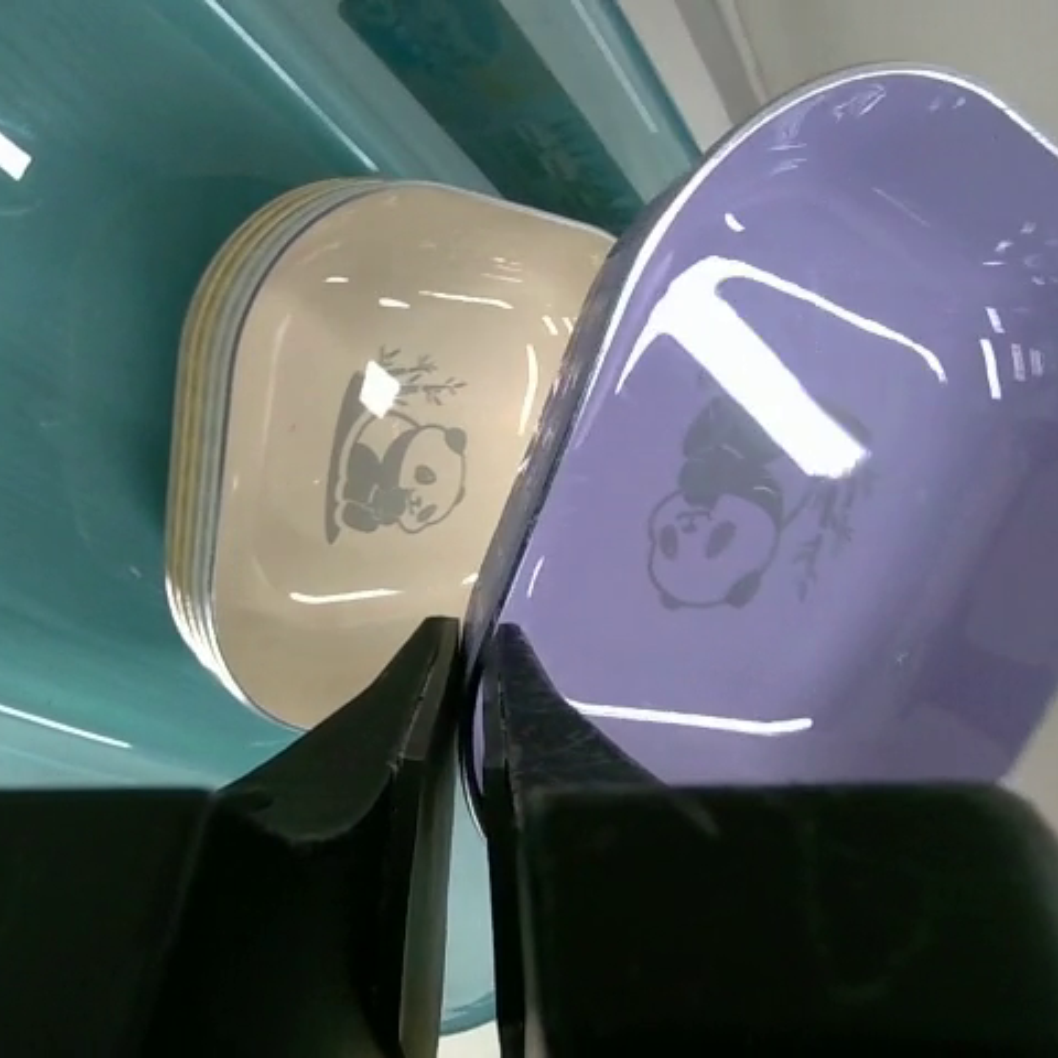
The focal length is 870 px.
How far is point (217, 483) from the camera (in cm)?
18.5
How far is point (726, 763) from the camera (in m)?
0.197
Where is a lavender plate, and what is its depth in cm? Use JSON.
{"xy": [854, 468], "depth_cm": 18.3}
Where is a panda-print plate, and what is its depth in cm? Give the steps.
Pixel: (402, 336)
Edge pixels: (250, 701), (455, 190)
Span in the image = √((455 − 250)² + (701 − 190)²) = 551 px
Physical span ≈ 13.0 cm
Depth = focal length × physical span / span in the image = 870 × 13.0 / 551 = 20.5 cm
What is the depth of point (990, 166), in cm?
14.7
